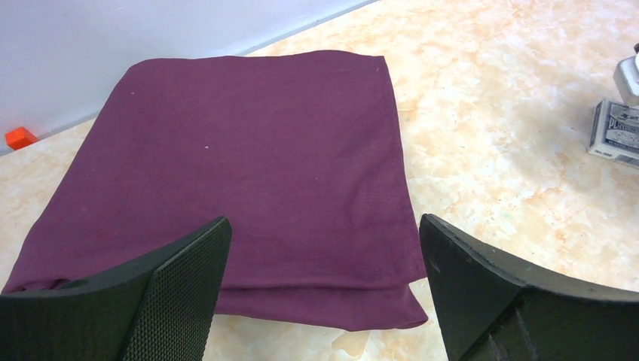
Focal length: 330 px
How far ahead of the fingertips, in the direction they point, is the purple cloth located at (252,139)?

20.0 cm.

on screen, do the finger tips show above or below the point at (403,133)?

Below.

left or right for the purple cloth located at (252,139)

Left.

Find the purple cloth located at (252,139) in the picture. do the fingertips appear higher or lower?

Lower.

